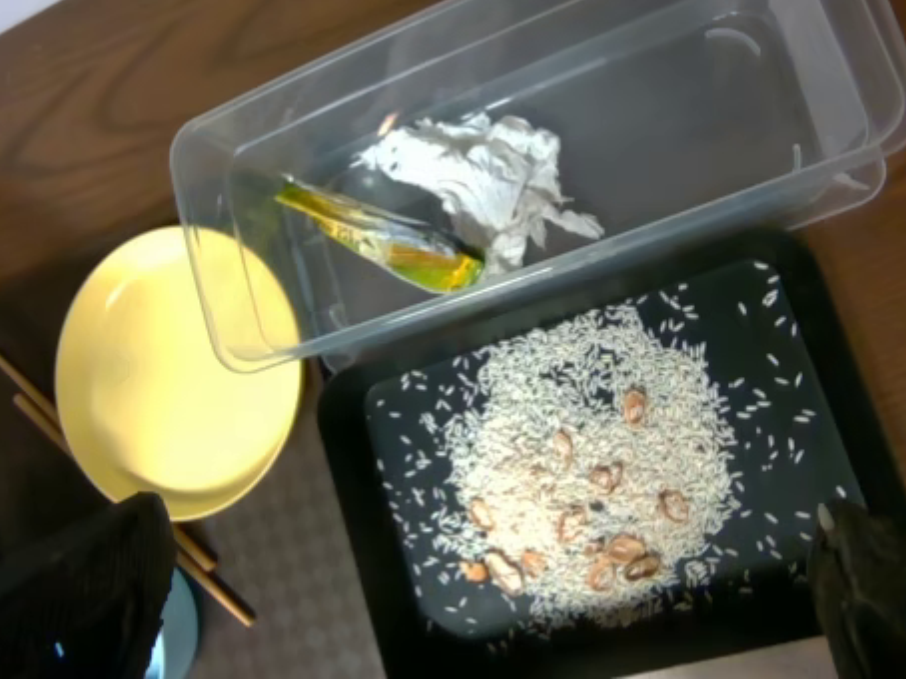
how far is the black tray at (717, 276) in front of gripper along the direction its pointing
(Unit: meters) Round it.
0.25
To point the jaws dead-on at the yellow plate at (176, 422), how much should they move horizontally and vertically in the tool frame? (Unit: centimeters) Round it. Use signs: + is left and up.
[21, -17]
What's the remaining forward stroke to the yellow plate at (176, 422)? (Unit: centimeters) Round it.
29
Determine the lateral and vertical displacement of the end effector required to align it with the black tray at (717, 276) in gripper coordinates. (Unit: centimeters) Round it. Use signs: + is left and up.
[-12, -5]
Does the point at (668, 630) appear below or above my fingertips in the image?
below
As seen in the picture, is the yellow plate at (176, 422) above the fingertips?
yes
